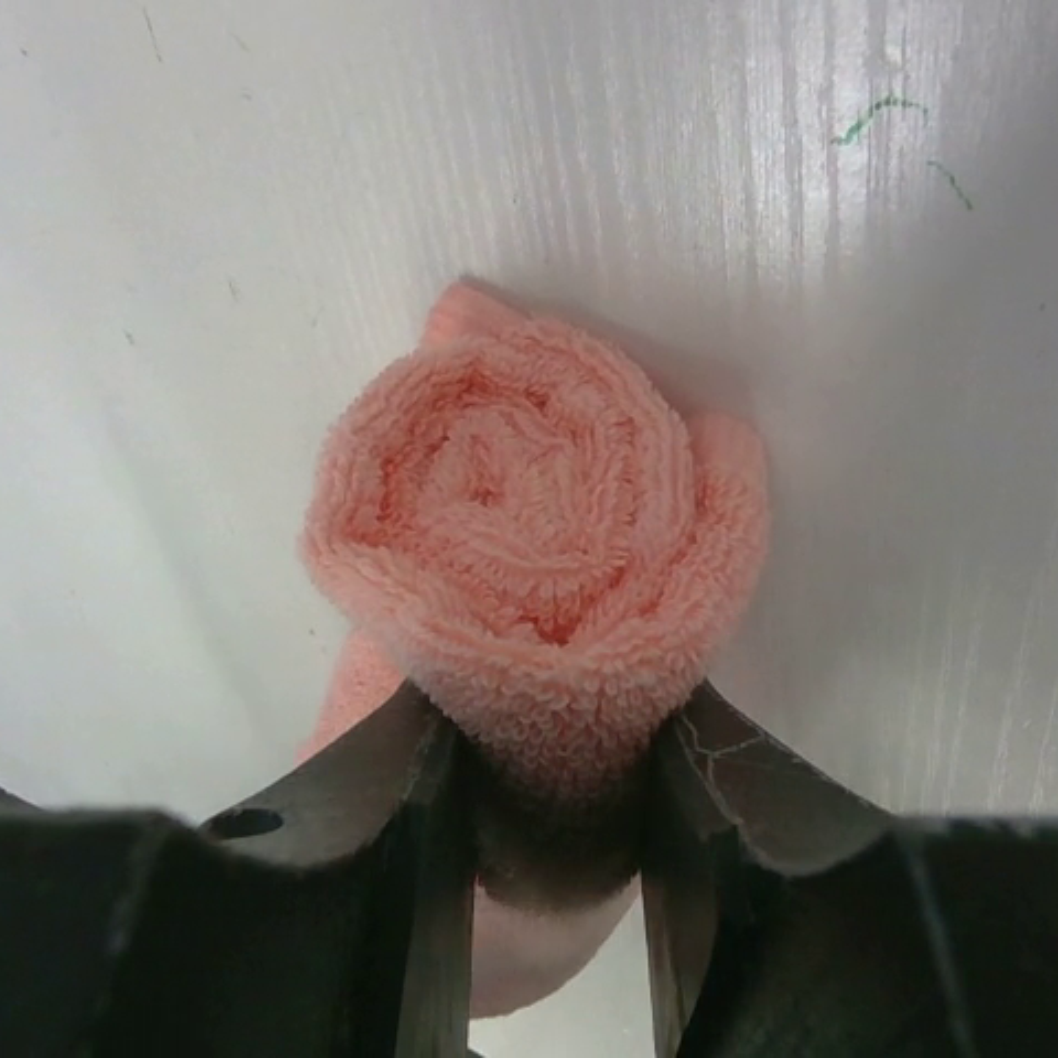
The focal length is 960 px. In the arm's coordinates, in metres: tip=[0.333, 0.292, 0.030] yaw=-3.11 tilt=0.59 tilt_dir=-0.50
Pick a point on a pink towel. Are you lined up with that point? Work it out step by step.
Pink towel: pixel (538, 519)
Spot straight below the gripper: (633, 557)
Error right in the picture ~ -0.001 m
Error up in the picture ~ 0.025 m
Picture right, in the arm's axes = (cos(yaw), sin(yaw)) = (cos(-3.11), sin(-3.11)) = (-1.000, -0.032)
Picture up, in the arm's axes = (-sin(yaw), cos(yaw)) = (0.032, -1.000)
Move = error right * picture right + error up * picture up = -0.001 * (-1.000, -0.032) + 0.025 * (0.032, -1.000) = (0.002, -0.025) m
New position = tip + move = (0.333, 0.292) + (0.002, -0.025) = (0.335, 0.267) m
Length of the move = sqrt(0.002**2 + (-0.025)**2) = 0.025 m
Lined up (within 0.02 m)? 0.025 >= 0.02, so no
